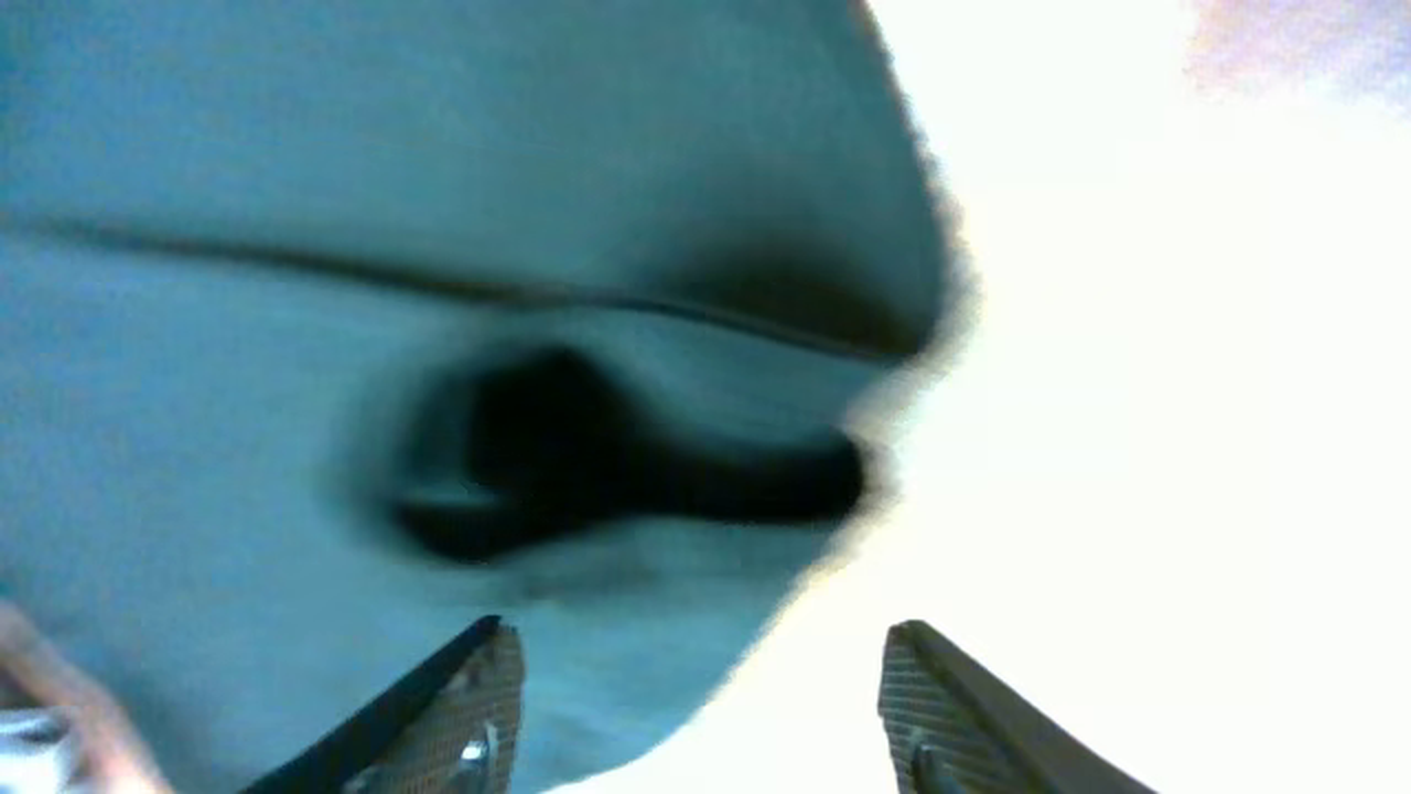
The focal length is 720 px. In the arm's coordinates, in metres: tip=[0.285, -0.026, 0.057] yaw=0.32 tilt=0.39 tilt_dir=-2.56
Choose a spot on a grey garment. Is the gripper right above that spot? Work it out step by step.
Grey garment: at (633, 151)
Going straight down, the gripper lands at: (823, 408)
Error right in the image: about -0.044 m
Error up in the image: about 0.048 m
Image right, in the arm's axes = (cos(yaw), sin(yaw)) = (cos(0.32), sin(0.32)) = (0.949, 0.315)
Image up, in the arm's axes = (-sin(yaw), cos(yaw)) = (-0.315, 0.949)
Move = error right * image right + error up * image up = -0.044 * (0.949, 0.315) + 0.048 * (-0.315, 0.949) = (-0.057, 0.032) m
Goal = tip + move = (0.285, -0.026) + (-0.057, 0.032) = (0.228, 0.006) m
Distance to move = sqrt((-0.057)^2 + 0.032^2) = 0.065 m
Lined up (within 0.02 m)? 0.065 >= 0.02, so no
